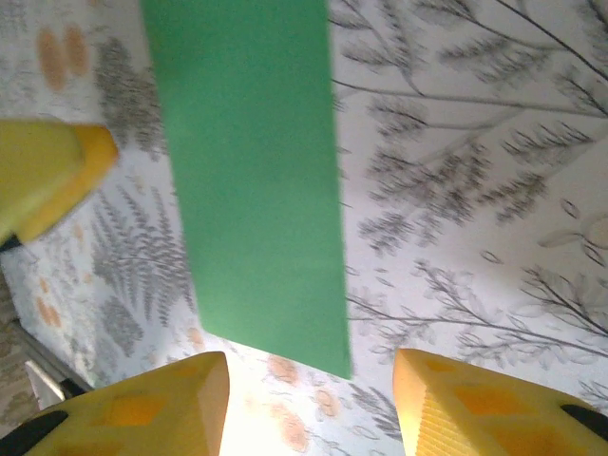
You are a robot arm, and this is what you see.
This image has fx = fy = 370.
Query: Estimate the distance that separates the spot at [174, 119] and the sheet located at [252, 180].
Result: 2.3 inches
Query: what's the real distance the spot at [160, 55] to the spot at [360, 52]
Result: 4.3 inches
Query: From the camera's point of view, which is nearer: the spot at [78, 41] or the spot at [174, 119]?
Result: the spot at [174, 119]
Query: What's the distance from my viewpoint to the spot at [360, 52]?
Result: 4.5 inches
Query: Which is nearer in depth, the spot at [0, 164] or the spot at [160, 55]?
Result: the spot at [0, 164]
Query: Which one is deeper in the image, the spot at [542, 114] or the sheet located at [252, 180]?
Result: the sheet located at [252, 180]
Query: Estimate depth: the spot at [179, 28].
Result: 6.4 inches
